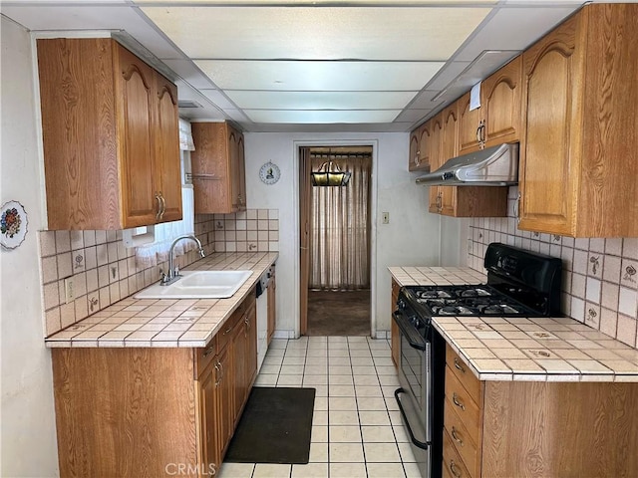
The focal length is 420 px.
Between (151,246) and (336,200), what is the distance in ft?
13.6

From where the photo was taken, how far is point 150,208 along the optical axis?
2.02 meters

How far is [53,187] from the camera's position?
1743 millimetres

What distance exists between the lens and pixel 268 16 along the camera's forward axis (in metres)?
1.46

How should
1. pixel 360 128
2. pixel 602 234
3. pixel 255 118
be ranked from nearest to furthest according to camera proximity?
pixel 602 234, pixel 255 118, pixel 360 128

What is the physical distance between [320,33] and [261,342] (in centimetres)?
262

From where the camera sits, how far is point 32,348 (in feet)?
5.51

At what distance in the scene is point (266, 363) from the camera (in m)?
3.82

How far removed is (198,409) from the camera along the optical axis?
186 centimetres

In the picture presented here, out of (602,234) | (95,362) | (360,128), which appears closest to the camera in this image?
(602,234)

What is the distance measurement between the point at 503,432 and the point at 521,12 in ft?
4.99

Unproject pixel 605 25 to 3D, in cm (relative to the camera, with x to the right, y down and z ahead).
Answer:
(98, -73, 145)

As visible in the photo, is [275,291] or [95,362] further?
[275,291]

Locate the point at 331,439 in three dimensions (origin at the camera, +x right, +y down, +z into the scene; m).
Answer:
(0.08, 1.25, 2.63)

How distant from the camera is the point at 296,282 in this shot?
450 centimetres

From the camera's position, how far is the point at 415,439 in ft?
7.43

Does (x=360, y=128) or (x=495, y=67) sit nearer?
(x=495, y=67)

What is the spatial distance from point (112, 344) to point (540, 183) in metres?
1.89

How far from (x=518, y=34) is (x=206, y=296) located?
199 cm

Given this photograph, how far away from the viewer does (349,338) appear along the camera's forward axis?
180 inches

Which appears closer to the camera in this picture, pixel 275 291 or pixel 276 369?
pixel 276 369

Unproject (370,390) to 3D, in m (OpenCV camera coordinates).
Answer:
(0.40, 1.18, 3.28)

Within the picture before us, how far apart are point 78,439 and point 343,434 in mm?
1512
